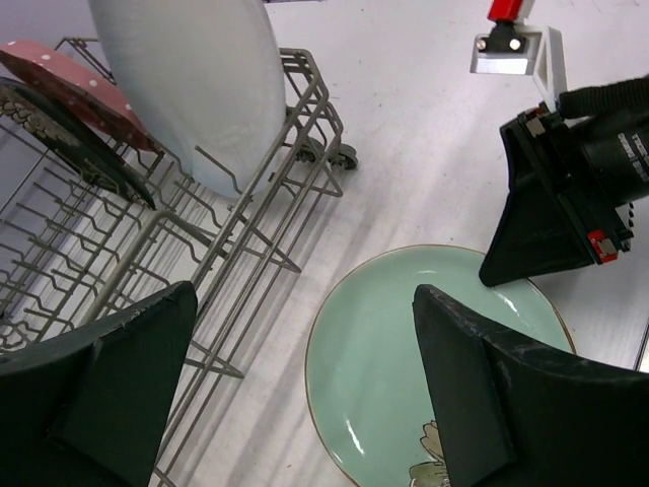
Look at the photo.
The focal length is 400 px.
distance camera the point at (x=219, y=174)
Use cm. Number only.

43.8

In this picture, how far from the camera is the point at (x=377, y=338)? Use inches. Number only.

13.1

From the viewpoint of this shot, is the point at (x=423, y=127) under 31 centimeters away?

no

